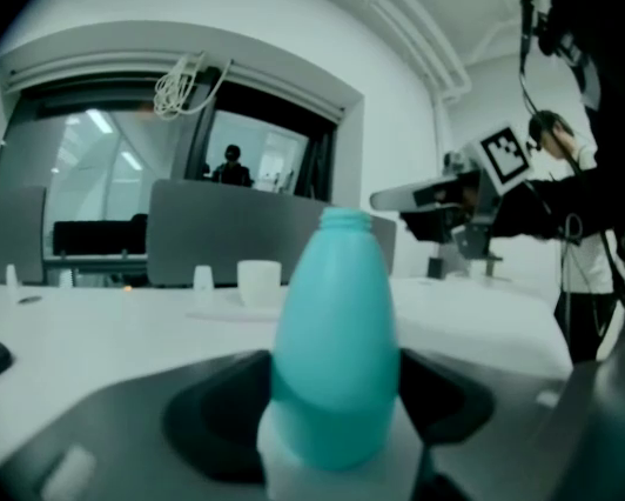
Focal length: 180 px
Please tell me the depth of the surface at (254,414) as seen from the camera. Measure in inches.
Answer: 2.3
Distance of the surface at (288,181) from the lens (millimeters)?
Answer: 1211
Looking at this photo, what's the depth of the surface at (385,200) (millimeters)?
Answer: 192
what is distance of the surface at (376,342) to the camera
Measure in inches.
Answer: 2.5
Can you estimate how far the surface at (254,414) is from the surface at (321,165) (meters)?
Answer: 1.167
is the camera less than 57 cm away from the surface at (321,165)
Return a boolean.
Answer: false
